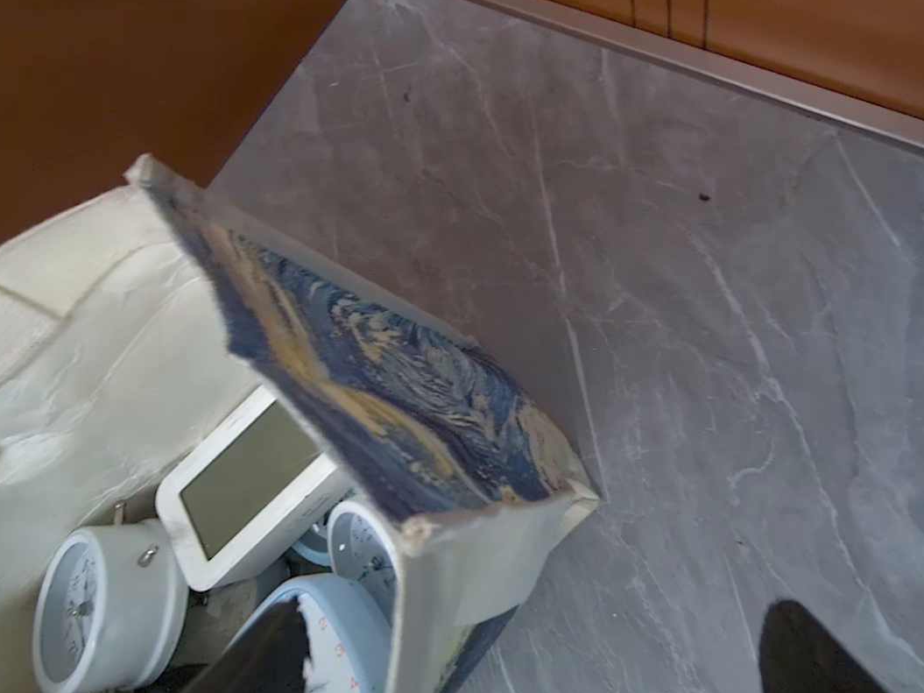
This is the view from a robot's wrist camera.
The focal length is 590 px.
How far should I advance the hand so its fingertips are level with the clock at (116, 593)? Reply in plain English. The clock at (116, 593) lies ahead of the gripper tips, along the gripper axis, by 15.1 cm.
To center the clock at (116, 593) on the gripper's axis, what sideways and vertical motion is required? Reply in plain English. In the gripper's frame, pointing the fingers straight at the clock at (116, 593) calls for a shift of 22.5 cm to the left and 18.3 cm down.
